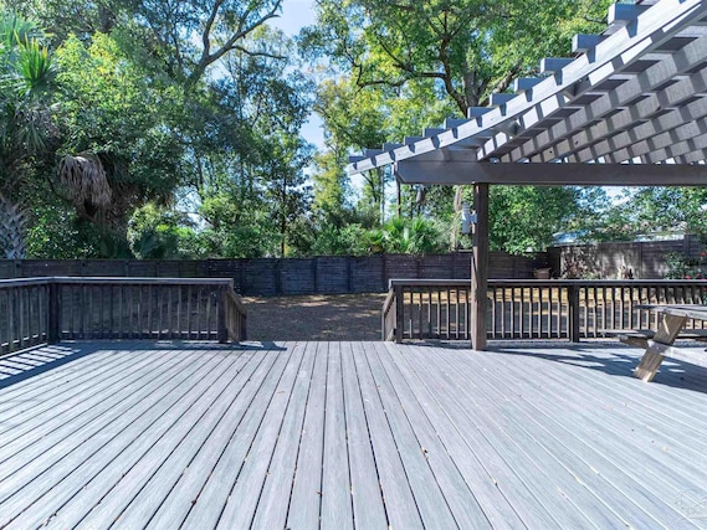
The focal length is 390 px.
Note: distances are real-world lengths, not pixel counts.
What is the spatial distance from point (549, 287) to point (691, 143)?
207 cm

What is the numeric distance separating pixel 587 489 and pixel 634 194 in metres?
14.2

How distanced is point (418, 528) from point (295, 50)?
751 inches

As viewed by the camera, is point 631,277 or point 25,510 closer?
point 25,510

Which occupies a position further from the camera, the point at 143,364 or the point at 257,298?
the point at 257,298

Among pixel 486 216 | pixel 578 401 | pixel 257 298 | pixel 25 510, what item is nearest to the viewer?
pixel 25 510

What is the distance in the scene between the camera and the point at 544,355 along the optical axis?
4603 mm

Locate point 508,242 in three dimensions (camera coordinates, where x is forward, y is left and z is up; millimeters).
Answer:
(13988, -5446, 785)

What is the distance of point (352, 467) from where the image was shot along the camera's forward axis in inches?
82.1

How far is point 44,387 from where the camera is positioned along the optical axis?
3.26 meters

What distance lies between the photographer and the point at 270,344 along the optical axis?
16.6 feet

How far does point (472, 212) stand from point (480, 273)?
0.73 m

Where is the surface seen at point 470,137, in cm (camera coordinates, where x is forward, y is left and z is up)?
(355, -104, 114)

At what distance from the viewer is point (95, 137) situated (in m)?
8.34

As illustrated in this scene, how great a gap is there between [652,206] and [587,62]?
12.1m

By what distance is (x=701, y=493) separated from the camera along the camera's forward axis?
1907mm

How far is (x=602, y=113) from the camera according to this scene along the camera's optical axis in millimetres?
3204

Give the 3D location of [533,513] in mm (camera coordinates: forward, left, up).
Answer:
(1728, -780, -1078)

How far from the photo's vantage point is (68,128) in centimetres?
792

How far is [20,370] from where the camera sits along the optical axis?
372cm

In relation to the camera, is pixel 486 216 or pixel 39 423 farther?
pixel 486 216

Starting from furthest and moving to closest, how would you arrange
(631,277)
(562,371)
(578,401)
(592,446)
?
(631,277) > (562,371) > (578,401) > (592,446)

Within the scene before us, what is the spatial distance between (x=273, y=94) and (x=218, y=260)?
696 centimetres
